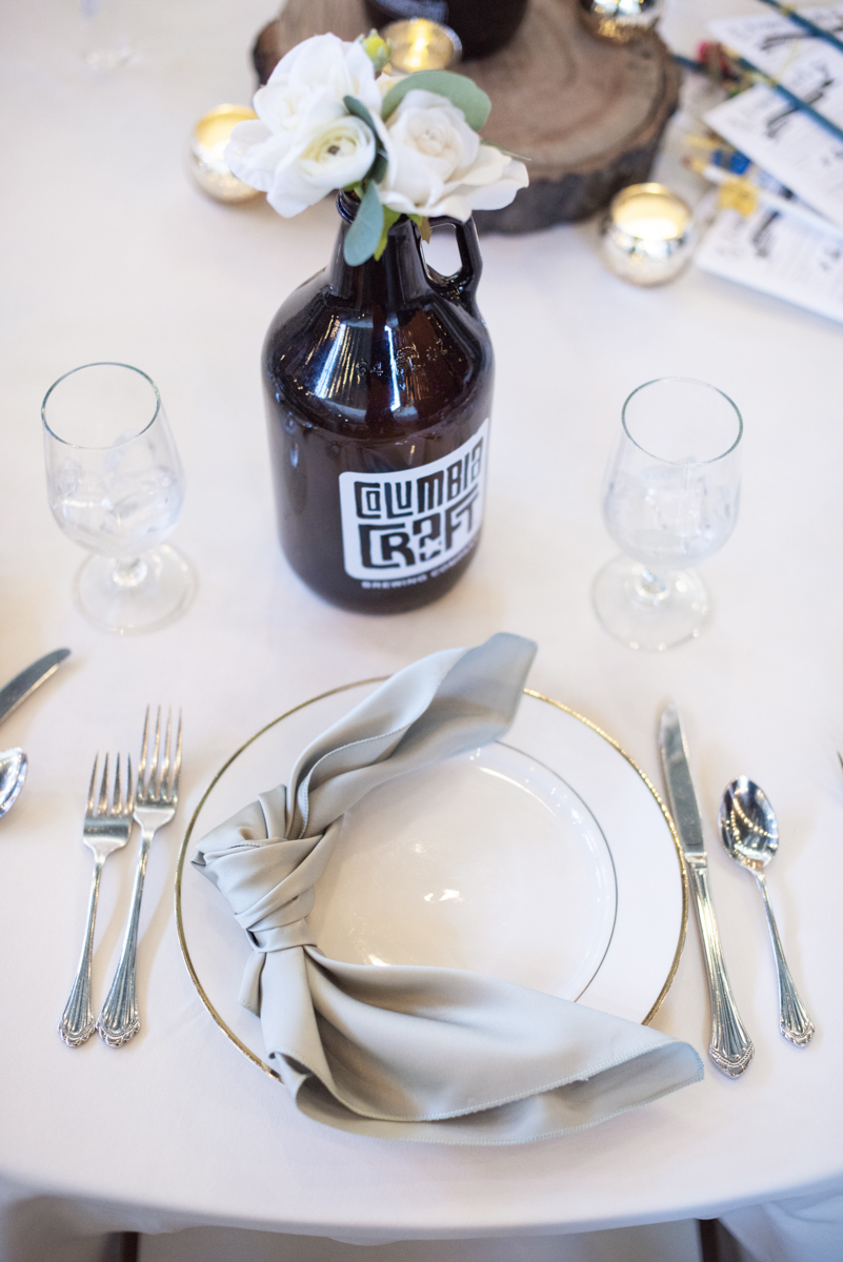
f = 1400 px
Please determine how far apart the knotted napkin seen at 413,1010 and the spot at 593,758 are. Measure in mm. Reply in plain English.
Answer:
A string stretched from the knotted napkin seen at 413,1010 to the spot at 593,758 would measure 179 mm.
Please determine how far apart the spot at 456,147 and the butter knife seen at 697,864 are. Measure in mm. Reply in plain English.
Answer:
A string stretched from the spot at 456,147 to the butter knife seen at 697,864 would measure 398 mm.
Please determine how far apart the dinner fork seen at 151,821 and the white dinner plate seen at 467,866 are. Measure in mm. Reply in plain English.
Answer:
A string stretched from the dinner fork seen at 151,821 to the white dinner plate seen at 467,866 would measure 179 mm.
Please determine how far apart the spot at 64,563 and the spot at 172,353 are. Measure in mm. Reply in plain English.
Answer:
A string stretched from the spot at 64,563 to the spot at 172,353 would measure 200 mm.
